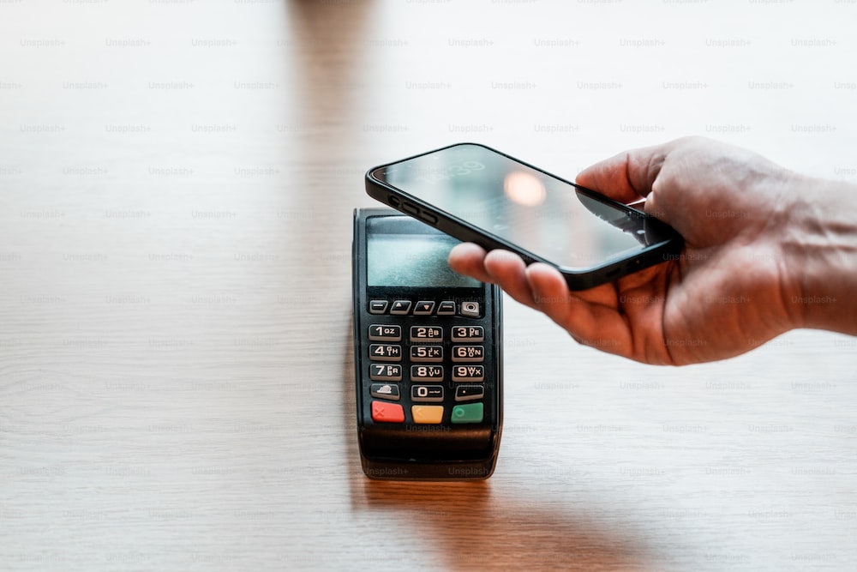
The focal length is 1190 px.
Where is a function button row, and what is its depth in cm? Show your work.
Location: (427, 412)
Edge pixels: (372, 412), (484, 413)
Span in pixels = sqrt((484 - 372)**2 + (413 - 412)**2) = 112 px
Physical span ~ 5.6 cm
Depth = focal length * physical span / span in pixels = 1190 * 5.6 / 112 = 59.5 cm
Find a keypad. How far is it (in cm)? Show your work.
Location: (428, 362)
Edge pixels: (415, 299), (440, 423)
Span in pixels = sqrt((440 - 415)**2 + (423 - 299)**2) = 126 px
Physical span ~ 6.4 cm
Depth = focal length * physical span / span in pixels = 1190 * 6.4 / 126 = 60.4 cm
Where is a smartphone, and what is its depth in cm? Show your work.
Location: (523, 213)
Edge pixels: (371, 169), (672, 256)
Span in pixels = sqrt((672 - 371)**2 + (256 - 169)**2) = 313 px
Physical span ~ 16.8 cm
Depth = focal length * physical span / span in pixels = 1190 * 16.8 / 313 = 63.9 cm
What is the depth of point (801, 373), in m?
0.650
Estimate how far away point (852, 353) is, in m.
0.660
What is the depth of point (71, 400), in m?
0.631
